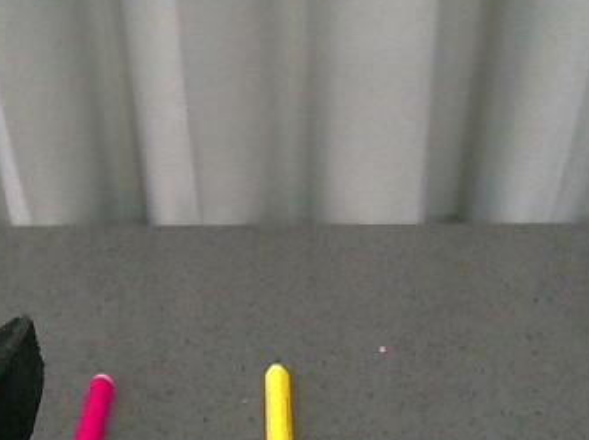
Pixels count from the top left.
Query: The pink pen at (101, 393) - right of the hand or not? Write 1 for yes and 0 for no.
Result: 0
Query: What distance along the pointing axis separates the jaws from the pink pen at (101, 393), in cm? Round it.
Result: 25 cm
